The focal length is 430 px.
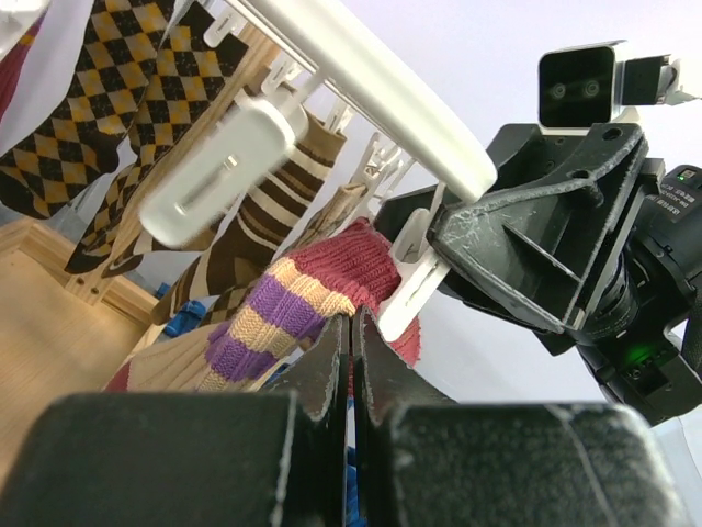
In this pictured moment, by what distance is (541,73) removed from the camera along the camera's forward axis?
10.05 inches

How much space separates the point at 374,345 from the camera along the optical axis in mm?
107

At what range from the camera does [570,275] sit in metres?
0.175

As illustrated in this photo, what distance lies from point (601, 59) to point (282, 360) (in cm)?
22.8

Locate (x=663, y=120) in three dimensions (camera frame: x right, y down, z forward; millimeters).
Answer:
(399, -189, 554)

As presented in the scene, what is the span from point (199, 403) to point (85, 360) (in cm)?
60.1

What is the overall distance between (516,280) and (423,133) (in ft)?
0.245

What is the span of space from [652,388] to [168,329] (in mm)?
570

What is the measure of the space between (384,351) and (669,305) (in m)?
0.257

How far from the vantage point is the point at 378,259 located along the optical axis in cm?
15.7

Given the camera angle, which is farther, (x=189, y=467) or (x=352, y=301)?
(x=352, y=301)

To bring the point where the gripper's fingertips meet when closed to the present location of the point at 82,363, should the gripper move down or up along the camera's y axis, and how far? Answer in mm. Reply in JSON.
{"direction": "down", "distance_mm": 102}

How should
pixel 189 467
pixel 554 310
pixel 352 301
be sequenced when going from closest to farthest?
pixel 189 467
pixel 352 301
pixel 554 310

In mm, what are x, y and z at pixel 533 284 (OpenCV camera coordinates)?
(73, 8, 178)

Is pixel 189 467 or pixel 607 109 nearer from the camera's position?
pixel 189 467

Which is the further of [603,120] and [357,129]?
[357,129]

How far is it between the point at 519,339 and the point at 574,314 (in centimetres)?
52.5

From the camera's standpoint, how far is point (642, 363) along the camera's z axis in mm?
272

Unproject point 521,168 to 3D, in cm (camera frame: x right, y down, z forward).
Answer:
(8.8, -5.2, 23.0)

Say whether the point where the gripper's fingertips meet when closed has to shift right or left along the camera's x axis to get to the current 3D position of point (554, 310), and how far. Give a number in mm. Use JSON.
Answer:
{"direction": "right", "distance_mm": 81}

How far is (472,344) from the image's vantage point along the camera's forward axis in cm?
67.5

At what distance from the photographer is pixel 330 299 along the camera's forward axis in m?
0.135

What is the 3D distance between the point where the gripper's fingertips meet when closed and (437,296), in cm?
52.5

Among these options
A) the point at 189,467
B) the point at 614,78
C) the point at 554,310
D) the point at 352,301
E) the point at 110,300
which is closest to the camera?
the point at 189,467

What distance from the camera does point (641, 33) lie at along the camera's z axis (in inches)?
21.15

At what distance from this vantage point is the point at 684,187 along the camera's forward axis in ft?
0.821

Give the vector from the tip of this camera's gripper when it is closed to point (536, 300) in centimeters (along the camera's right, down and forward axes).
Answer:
(7.5, -0.4, 2.6)
